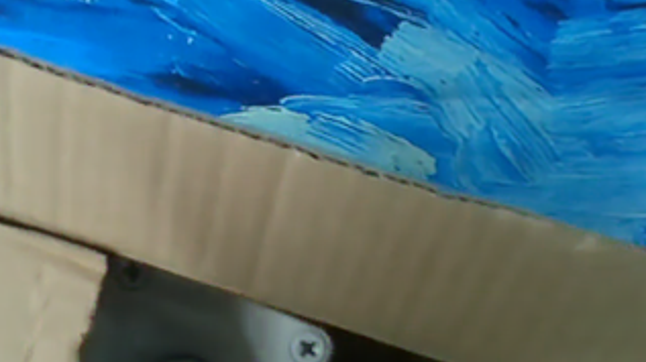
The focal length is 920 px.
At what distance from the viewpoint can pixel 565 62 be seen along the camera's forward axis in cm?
37.0

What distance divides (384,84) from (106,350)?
0.515 feet

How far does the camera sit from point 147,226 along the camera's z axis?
0.218 metres

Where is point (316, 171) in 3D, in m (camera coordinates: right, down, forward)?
(-0.001, -0.002, 0.198)

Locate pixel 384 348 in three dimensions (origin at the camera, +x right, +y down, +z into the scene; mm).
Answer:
(23, 63, 355)

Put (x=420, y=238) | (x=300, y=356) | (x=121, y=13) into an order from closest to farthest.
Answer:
(x=420, y=238)
(x=300, y=356)
(x=121, y=13)

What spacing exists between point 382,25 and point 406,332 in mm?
176

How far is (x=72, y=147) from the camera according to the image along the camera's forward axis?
0.208 meters

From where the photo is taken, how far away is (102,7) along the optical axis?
369 millimetres

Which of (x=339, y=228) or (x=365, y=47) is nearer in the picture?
(x=339, y=228)

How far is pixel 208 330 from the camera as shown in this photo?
0.280 meters

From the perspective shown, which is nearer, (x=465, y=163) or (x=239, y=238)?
(x=239, y=238)

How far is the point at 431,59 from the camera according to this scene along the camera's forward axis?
37.0 centimetres

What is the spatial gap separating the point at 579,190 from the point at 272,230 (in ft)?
0.632

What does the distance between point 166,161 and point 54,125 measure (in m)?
0.028

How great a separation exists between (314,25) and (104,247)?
170 mm

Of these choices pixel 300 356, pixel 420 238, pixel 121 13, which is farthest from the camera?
pixel 121 13

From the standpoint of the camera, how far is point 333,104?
14.54 inches

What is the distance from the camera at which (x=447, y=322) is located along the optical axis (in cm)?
21.9

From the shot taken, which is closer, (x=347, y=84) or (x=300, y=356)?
(x=300, y=356)

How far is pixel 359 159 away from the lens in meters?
0.369

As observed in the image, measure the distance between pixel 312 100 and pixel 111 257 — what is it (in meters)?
0.154

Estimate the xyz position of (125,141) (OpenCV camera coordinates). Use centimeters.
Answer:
(-4.4, -0.9, 20.3)
